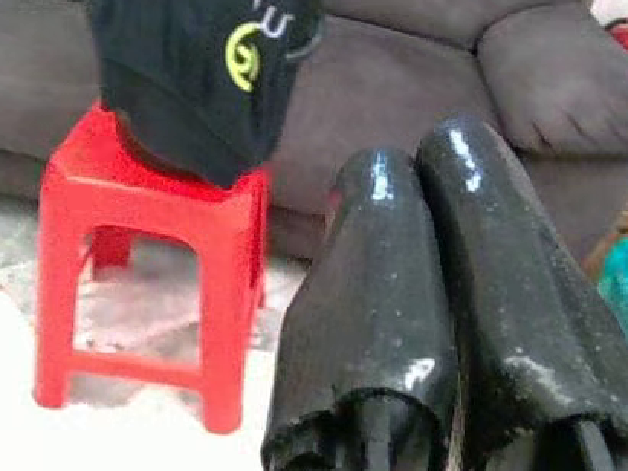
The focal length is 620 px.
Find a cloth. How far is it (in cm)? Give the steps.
Pixel: (191, 17)
Edge pixels: (98, 49), (284, 57)
Span in pixels = √((284 − 98)² + (57 − 49)²) = 186 px
Real span ≈ 19.7 cm
Distance from the camera = focal length × real span ÷ span in pixels = 620 × 19.7 ÷ 186 = 65.7 cm
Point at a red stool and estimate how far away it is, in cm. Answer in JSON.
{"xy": [103, 194], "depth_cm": 78.3}
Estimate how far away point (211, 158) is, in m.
0.70
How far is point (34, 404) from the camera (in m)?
0.99
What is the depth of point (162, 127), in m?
0.69
